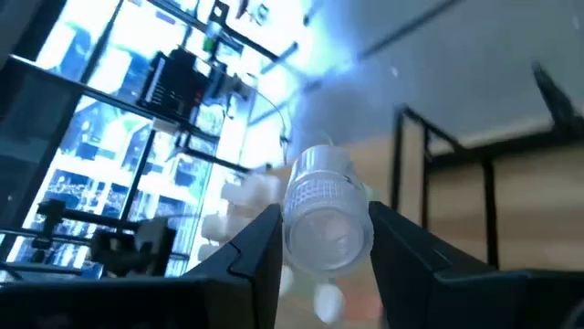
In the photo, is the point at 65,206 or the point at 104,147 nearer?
the point at 65,206

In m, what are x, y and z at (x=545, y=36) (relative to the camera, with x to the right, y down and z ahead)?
(0.972, -0.504, 1.148)

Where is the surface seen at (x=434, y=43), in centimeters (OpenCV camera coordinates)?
(74.6, -65.8, 159.5)

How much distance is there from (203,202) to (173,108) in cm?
183.4

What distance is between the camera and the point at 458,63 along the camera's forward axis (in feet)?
4.684

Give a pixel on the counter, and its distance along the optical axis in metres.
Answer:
(538, 184), 0.321 metres

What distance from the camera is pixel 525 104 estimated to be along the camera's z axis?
1122mm

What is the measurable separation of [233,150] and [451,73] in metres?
2.661

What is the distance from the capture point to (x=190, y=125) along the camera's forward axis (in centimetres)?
230.8

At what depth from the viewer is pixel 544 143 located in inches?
12.65

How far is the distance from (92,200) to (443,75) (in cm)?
355.0

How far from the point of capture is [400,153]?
9.96 inches

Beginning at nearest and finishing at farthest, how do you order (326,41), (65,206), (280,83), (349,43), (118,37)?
(65,206), (349,43), (326,41), (280,83), (118,37)

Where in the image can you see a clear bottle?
(328,212)

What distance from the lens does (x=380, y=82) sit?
185.3 centimetres

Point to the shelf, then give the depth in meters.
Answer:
[412,132], 0.294 meters

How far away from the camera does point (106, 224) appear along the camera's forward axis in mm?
1314

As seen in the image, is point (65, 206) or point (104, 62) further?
point (104, 62)

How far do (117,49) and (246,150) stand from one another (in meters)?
1.941

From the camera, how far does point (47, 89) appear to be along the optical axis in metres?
3.076
